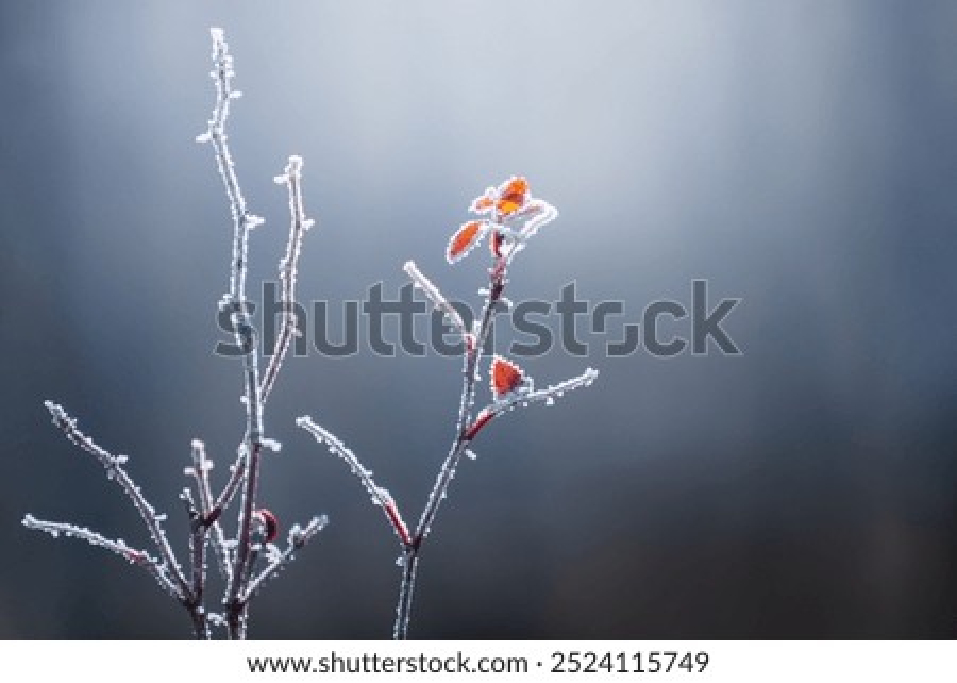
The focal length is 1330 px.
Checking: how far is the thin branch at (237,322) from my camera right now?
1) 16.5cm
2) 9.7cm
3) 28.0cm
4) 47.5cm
3
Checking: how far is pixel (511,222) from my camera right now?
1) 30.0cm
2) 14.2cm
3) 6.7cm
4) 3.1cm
1
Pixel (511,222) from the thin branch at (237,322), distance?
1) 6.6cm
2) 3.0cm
1
